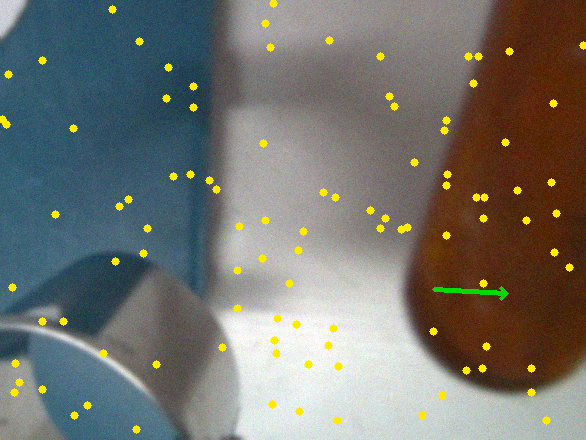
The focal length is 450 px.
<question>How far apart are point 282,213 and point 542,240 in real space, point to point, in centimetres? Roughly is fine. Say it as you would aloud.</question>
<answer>ten centimetres</answer>
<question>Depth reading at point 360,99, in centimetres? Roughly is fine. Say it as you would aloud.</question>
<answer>fifteen centimetres</answer>
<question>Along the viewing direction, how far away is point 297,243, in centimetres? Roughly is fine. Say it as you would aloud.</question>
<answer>seventeen centimetres</answer>
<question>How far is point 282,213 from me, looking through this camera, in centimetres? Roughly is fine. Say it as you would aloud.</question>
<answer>sixteen centimetres</answer>
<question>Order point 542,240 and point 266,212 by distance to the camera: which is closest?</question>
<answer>point 542,240</answer>
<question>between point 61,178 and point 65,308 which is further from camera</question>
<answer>point 61,178</answer>
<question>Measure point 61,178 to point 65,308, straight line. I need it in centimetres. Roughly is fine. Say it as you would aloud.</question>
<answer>ten centimetres</answer>
